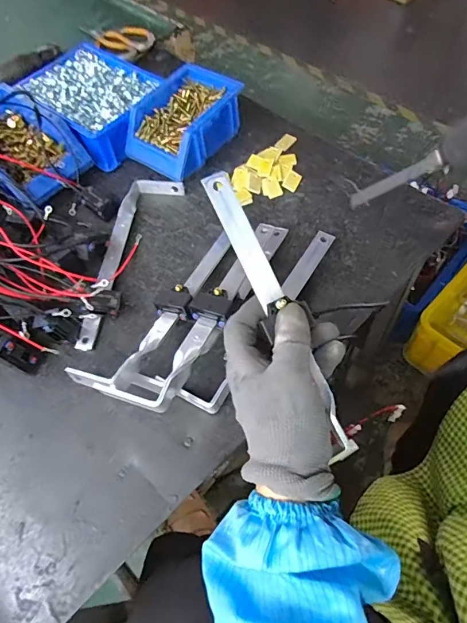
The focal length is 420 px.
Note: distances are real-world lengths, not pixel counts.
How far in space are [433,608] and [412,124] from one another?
1848 millimetres

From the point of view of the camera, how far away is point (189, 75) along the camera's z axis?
0.598 meters

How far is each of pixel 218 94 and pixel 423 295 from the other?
0.829 meters

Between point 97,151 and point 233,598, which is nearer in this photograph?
point 233,598

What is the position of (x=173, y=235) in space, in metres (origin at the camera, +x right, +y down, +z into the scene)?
(-0.077, -0.097, 0.532)

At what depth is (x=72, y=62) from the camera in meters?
0.651

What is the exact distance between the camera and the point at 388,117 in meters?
1.820

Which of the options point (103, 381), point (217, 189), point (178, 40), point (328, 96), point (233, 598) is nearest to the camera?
point (233, 598)

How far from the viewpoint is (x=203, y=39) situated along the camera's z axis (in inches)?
90.20

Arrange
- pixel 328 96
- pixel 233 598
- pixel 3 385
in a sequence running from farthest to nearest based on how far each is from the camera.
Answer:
pixel 328 96, pixel 3 385, pixel 233 598

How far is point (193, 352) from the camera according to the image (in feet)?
1.293

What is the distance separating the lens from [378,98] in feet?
6.153

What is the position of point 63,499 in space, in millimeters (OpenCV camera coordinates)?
(-156, 173, 382)

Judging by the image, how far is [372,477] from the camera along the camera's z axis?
1045mm

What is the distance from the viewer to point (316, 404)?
27.3 centimetres

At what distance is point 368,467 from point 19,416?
895 millimetres

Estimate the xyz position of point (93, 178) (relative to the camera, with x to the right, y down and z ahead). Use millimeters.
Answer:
(-200, -189, 592)

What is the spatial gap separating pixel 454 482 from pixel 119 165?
2.137ft

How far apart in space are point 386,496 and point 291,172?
1.536ft

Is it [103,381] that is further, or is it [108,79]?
[108,79]

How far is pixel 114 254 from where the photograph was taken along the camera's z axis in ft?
1.686

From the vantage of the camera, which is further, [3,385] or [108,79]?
[108,79]

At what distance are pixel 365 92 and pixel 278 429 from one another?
203.3 centimetres
